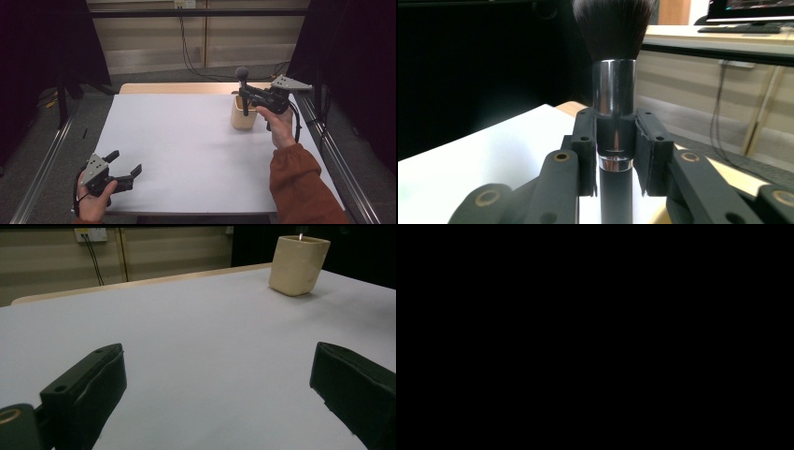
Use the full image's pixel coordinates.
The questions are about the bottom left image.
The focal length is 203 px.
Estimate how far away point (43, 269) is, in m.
1.203
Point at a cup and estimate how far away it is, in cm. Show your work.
Pixel: (298, 265)
Endpoints: (274, 255), (319, 272)
Span in the image = sqrt((319 - 274)**2 + (272 - 255)**2) = 48 px
True span ~ 10.1 cm
Depth = focal length * true span / span in the image = 203 * 10.1 / 48 = 42.7 cm
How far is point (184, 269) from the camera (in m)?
1.715
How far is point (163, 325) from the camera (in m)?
0.319
